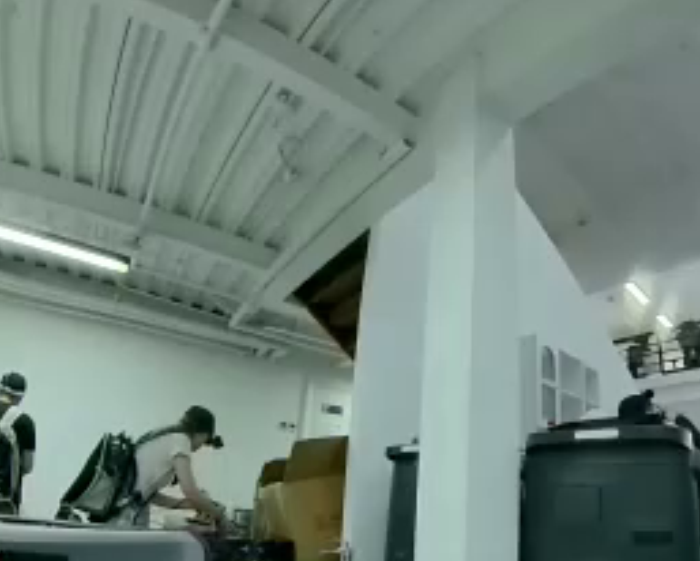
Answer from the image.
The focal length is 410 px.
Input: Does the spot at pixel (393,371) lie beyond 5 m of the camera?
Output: No.
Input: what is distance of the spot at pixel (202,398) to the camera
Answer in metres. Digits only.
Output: 4.15
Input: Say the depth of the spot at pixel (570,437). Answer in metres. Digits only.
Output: 0.99
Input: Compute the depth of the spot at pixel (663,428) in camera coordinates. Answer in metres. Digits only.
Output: 0.84
